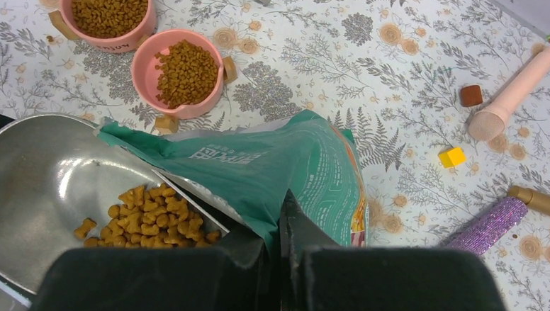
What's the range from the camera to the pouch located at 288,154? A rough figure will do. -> 0.16 meters.
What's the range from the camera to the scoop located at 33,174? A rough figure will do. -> 0.15 meters.
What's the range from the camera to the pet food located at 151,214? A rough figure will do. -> 0.15 meters.
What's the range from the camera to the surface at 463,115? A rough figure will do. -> 0.52 meters.
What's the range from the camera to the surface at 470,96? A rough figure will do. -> 0.51 meters.
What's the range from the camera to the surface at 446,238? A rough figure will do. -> 0.48 meters.
